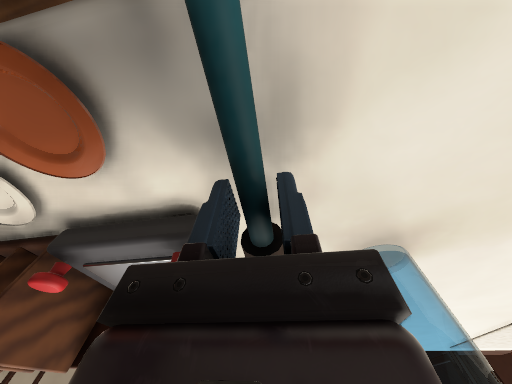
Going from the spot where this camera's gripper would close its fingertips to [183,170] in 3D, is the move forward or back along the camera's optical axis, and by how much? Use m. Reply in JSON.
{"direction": "forward", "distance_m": 0.034}

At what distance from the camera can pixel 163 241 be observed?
180 mm

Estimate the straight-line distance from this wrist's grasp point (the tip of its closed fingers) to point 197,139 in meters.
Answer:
0.067

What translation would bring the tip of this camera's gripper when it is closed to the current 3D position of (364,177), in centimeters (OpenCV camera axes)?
(10.0, -1.7, 3.5)

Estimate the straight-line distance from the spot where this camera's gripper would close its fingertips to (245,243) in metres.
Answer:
0.037

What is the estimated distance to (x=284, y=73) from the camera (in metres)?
0.115

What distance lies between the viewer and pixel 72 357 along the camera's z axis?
0.227 meters

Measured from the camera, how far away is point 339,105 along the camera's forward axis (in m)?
0.127

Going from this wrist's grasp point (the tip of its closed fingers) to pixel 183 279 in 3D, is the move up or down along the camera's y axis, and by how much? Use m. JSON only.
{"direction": "down", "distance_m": 0.028}

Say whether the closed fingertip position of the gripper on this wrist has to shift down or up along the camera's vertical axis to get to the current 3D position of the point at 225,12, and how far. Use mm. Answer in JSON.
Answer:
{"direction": "up", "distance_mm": 59}

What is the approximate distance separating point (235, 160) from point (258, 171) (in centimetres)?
1.3

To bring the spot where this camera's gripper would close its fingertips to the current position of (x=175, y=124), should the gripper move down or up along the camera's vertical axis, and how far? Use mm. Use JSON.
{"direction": "up", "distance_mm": 55}

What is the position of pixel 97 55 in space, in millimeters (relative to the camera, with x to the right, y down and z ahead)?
(-98, -84, 111)

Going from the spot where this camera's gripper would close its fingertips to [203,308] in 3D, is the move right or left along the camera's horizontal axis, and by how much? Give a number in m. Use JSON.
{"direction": "left", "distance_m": 0.017}

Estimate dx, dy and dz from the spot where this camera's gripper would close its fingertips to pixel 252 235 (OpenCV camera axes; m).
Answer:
(-0.003, 0.027, -0.005)

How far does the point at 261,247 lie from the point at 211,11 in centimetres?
12.4

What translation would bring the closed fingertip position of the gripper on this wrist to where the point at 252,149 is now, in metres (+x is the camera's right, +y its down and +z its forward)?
(-0.002, -0.023, -0.046)

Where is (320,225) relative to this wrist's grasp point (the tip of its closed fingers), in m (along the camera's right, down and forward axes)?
(0.076, 0.036, 0.081)

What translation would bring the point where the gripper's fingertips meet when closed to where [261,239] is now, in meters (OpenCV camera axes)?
(0.003, 0.030, -0.006)
